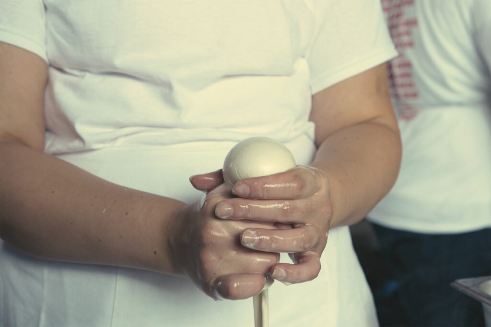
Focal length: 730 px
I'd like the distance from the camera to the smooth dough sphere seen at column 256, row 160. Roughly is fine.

77 centimetres

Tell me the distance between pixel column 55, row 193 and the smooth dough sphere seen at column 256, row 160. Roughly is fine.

25 centimetres

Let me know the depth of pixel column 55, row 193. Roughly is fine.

85 centimetres

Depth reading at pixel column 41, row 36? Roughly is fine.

91 centimetres

